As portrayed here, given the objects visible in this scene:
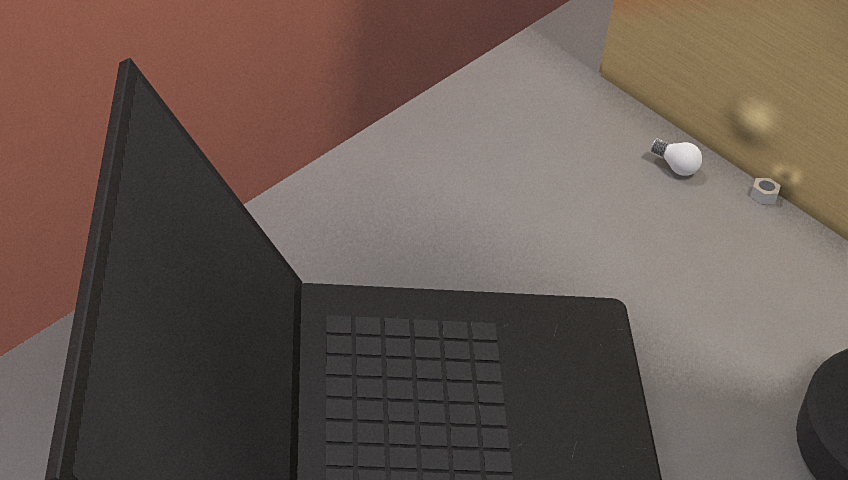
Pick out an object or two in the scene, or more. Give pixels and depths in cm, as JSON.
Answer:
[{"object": "nut", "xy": [765, 190], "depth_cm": 121.5}]

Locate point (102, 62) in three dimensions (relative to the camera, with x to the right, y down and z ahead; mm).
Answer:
(-256, -141, 1291)

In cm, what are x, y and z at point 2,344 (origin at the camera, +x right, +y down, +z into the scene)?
(-35.4, 8.8, 136.1)

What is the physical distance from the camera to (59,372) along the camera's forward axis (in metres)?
1.008

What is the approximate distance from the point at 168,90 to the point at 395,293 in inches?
15.47

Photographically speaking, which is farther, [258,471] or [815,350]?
[815,350]

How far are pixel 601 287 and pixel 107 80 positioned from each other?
0.450 metres

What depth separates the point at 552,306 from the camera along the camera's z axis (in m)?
1.086

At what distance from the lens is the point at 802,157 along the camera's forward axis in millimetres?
1198

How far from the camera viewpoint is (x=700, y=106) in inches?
49.50

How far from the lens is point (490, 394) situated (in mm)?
1014

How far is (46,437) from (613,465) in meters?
0.340

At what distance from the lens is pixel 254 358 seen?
37.60 inches

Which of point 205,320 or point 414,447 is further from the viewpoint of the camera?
point 414,447

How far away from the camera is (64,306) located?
4.611 feet

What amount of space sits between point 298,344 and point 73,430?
0.305 metres

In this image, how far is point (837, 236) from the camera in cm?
119.8

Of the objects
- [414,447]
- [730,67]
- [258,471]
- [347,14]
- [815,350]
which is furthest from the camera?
[347,14]
